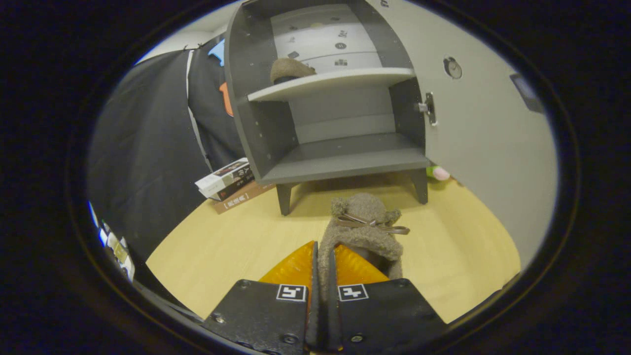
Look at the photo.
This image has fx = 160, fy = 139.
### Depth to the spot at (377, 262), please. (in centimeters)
Around 12.3 cm

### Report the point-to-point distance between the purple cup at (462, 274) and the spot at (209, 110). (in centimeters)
Purple cup not visible

